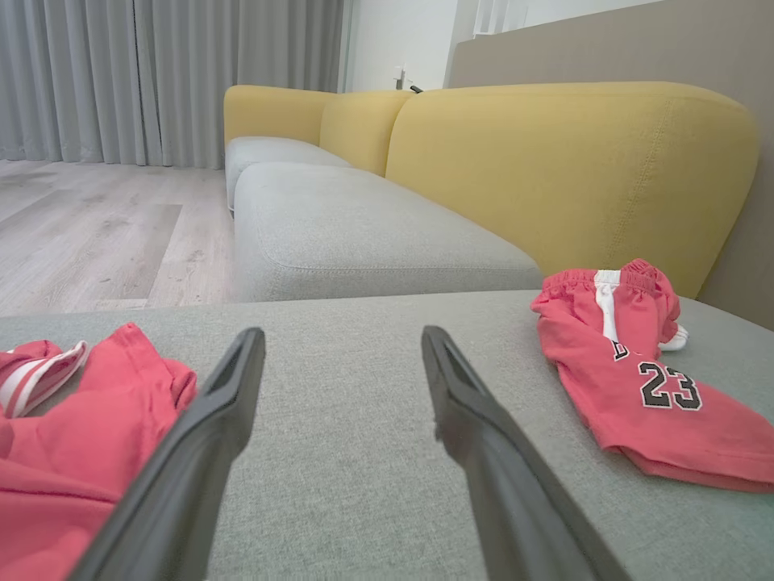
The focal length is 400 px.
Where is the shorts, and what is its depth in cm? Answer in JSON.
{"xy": [638, 388], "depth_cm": 25.2}
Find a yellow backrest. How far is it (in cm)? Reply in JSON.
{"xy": [574, 169], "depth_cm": 74.3}
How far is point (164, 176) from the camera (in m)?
2.755
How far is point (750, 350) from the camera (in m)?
0.416
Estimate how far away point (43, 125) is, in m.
2.779
